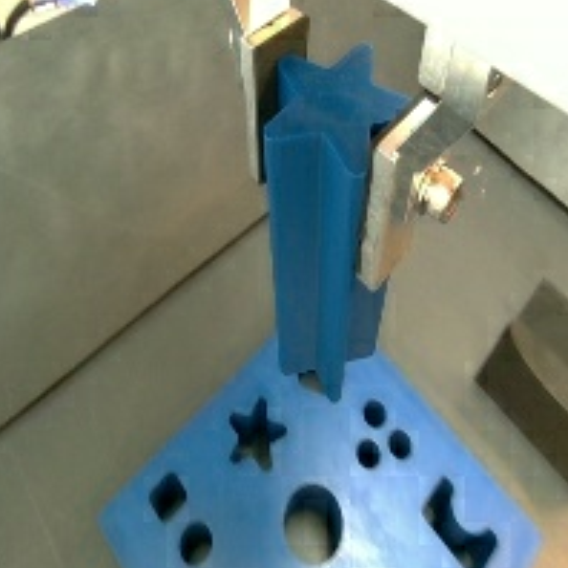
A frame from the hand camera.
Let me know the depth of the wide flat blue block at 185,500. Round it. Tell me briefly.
Along the camera's viewing axis, the wide flat blue block at 185,500 is 35 centimeters out.

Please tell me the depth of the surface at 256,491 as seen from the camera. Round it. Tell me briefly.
In this image, the depth of the surface at 256,491 is roughly 33 centimeters.

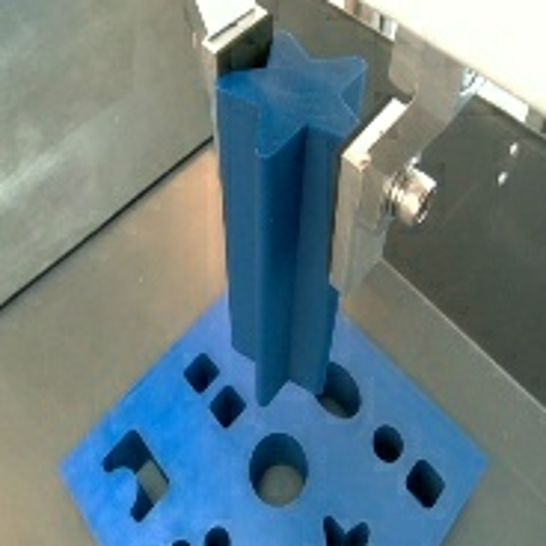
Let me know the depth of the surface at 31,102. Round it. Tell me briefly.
Along the camera's viewing axis, the surface at 31,102 is 51 centimeters out.

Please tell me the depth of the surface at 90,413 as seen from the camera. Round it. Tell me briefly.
In this image, the depth of the surface at 90,413 is roughly 42 centimeters.

